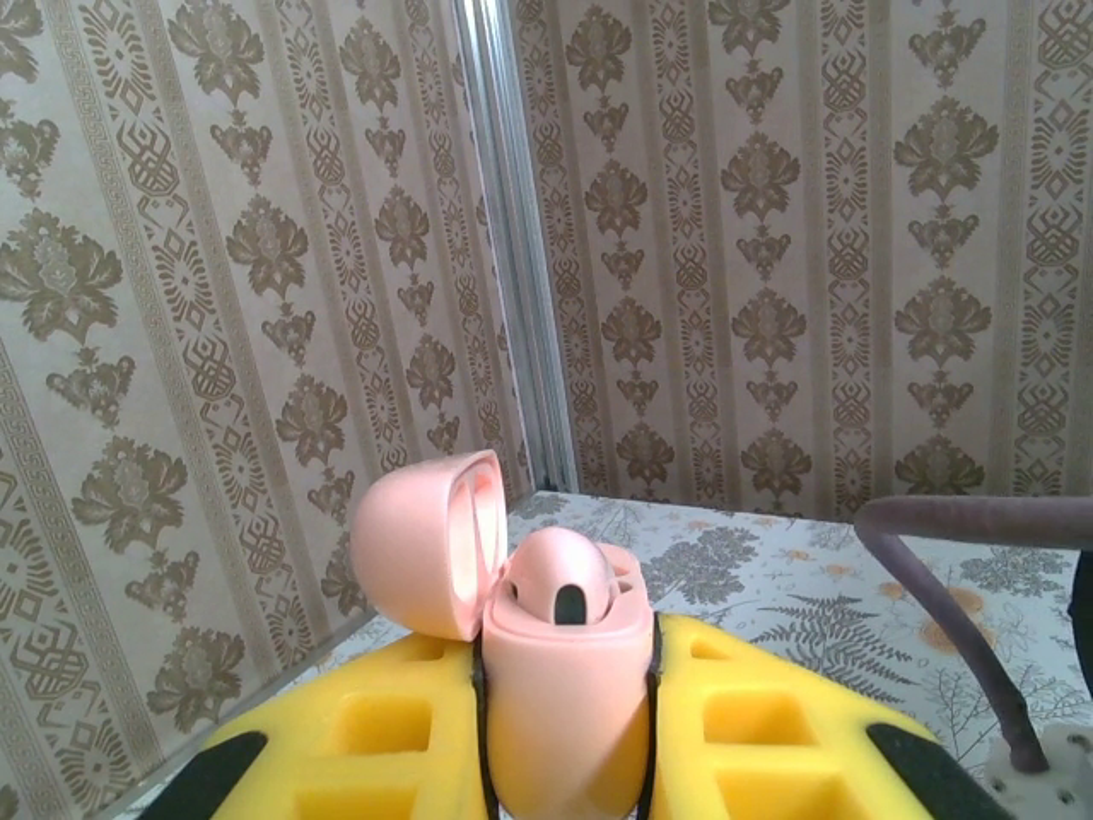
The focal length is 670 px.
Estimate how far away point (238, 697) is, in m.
0.47
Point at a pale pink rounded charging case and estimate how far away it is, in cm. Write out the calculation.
Position in the image: (567, 709)
Edges: (426, 463), (639, 789)
Span in the image = √((639 - 426)² + (789 - 463)²) = 389 px
Actual span ≈ 4.3 cm
Depth = focal length × actual span / span in the image = 670 × 4.3 / 389 = 7.4 cm
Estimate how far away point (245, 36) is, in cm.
46.7
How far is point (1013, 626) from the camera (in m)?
0.41
